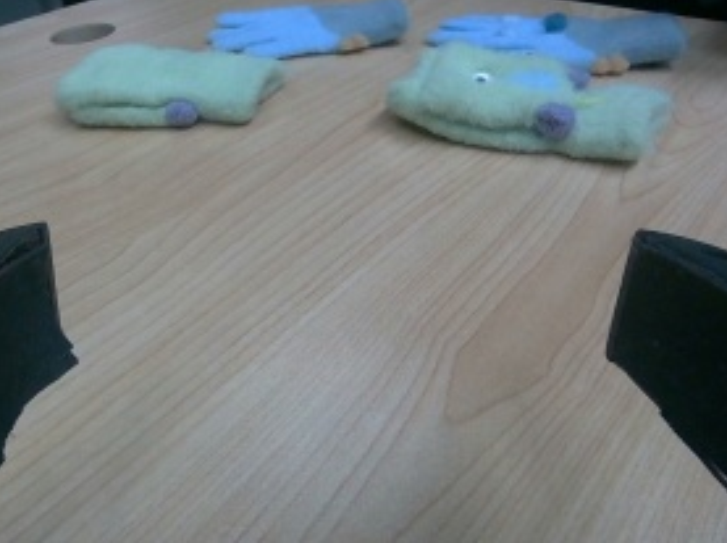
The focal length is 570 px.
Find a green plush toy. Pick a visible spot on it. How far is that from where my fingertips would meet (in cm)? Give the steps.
Where the fingertips would meet: pixel (329, 266), depth ≈ 11.4 cm
Green plush toy: pixel (510, 103), depth ≈ 24.9 cm
Ahead = object depth - fingertip depth = 24.9 - 11.4 = 13.5 cm
Right of the fingertips ≈ 9.1 cm
Down from the fingertips ≈ -6.3 cm
Total distance = √(ahead² + right² + down²) = √(13.5² + 9.1² + (-6.3)²) = 17.5 cm
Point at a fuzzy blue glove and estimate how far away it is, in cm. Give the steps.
Location: (297, 30)
Edge pixels: (210, 39), (409, 19)
Size in the image = √((409 - 210)² + (39 - 19)²) = 200 px
Real size ≈ 13.1 cm
Depth = focal length · real size / size in the image = 570 · 13.1 / 200 = 37.3 cm
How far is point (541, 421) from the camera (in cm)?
14.6
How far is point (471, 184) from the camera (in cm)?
23.5
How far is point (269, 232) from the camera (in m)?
0.218
